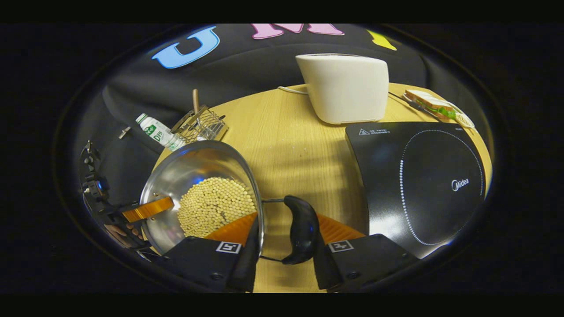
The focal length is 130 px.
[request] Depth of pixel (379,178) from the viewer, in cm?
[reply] Roughly 10.9 cm.
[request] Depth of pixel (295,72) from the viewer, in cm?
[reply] Roughly 38.7 cm.
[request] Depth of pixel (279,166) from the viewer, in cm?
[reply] Roughly 21.3 cm.
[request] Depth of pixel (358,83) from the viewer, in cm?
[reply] Roughly 11.4 cm.
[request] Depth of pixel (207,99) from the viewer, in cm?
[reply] Roughly 49.3 cm.
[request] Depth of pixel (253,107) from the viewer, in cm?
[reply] Roughly 35.0 cm.
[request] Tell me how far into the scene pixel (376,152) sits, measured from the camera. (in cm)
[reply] About 12.3 cm from the camera.
